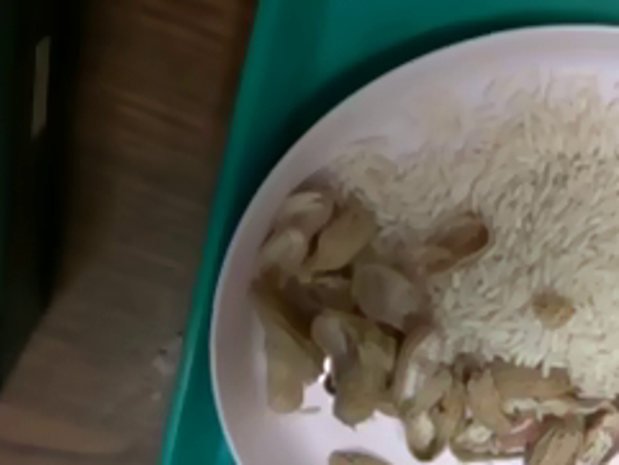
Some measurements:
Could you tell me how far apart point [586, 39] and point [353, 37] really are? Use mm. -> roughly 58 millimeters
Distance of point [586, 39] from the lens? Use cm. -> roughly 19.3 centimeters
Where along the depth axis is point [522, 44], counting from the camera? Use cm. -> roughly 19.4 centimeters
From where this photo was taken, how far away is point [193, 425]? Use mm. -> roughly 256 millimeters
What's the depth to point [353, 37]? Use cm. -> roughly 21.3 centimeters
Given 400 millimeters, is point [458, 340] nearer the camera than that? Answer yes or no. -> yes
